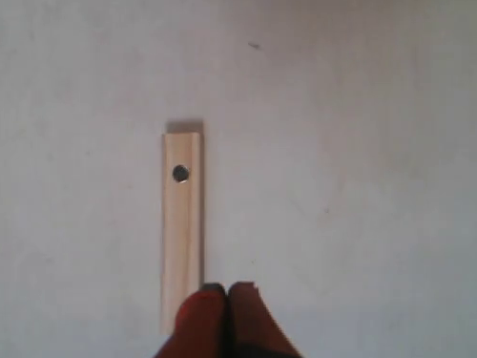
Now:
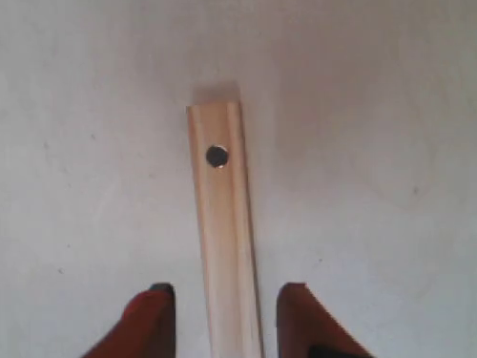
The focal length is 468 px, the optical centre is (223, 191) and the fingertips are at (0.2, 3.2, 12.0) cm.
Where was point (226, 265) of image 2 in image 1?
[179, 260]
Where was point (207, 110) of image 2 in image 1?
[177, 138]
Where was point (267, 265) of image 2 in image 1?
[212, 264]
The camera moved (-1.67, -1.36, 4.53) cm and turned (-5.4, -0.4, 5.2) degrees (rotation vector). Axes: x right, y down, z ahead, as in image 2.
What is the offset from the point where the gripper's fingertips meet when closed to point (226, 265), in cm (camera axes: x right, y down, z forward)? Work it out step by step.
Same point in image 1: (179, 260)
Lens distortion: small
With the camera's turn undone = (179, 260) rotated by (5.4, 0.4, -5.2) degrees = (187, 219)
Shift in y = 219 - 265 = -46 px
Pixels from centre = 219 - 191 = 28 px
Depth = (focal length * move down - pixels from centre * move ahead) / shift = (468 * (-1.36) - 28 * 4.53) / (-46) = (-636.48 - 126.84) / (-46) = -763.32 / (-46) = 16.6 cm
Right of the camera = (x - centre x) * depth / focal length = (226 - 223) * 16.6 / 468 = 0.1 cm
Down from the camera = (y - centre y) * depth / focal length = (265 - 191) * 16.6 / 468 = 2.6 cm
Offset = (right, down, depth) - fingertips = (0.1, 2.6, 16.6) - (0.2, 3.2, 12.0) = (-0.1, -0.6, 4.6) cm
Would closing now pinch that exact spot? no
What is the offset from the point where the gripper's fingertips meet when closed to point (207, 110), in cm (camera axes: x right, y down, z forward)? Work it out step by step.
Same point in image 1: (177, 138)
Lens distortion: small
With the camera's turn undone = (177, 138) rotated by (5.4, 0.4, -5.2) degrees = (173, 97)
Shift in x = 173 - 207 = -34 px
Pixels from centre = 173 - 223 = -50 px
Depth = (focal length * move right - pixels from centre * move ahead) / shift = (468 * (-1.67) - (-50) * 4.53) / (-34) = (-781.56 - (-226.5)) / (-34) = -555.06 / (-34) = 16.3 cm
Right of the camera = (x - centre x) * depth / focal length = (207 - 223) * 16.3 / 468 = -0.6 cm
Down from the camera = (y - centre y) * depth / focal length = (110 - 191) * 16.3 / 468 = -2.8 cm
Offset = (right, down, depth) - fingertips = (-0.6, -2.8, 16.3) - (0.2, 3.2, 12.0) = (-0.8, -6.0, 4.3) cm
Would closing now pinch that exact spot? no
